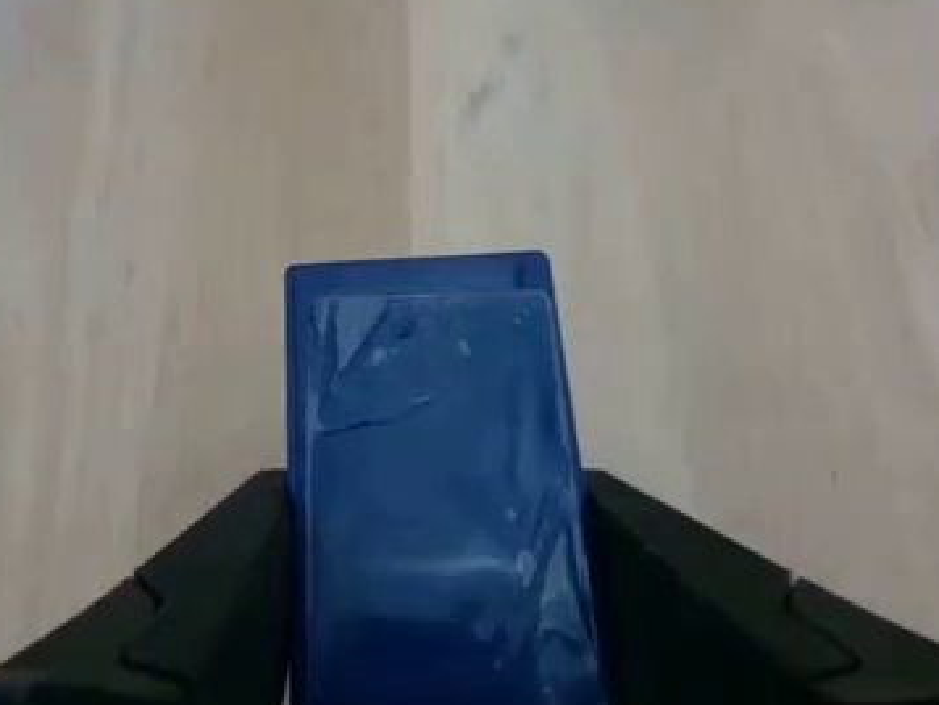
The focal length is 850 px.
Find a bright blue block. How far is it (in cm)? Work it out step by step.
Pixel: (445, 666)
Edge pixels: (295, 526), (579, 513)
Size in the image = √((579 − 295)² + (526 − 513)²) = 284 px
Actual size ≈ 3.0 cm
Depth = focal length × actual size / size in the image = 850 × 3.0 / 284 = 9.0 cm
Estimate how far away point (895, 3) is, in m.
0.197
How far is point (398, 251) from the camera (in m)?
0.167
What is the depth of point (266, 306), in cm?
16.2
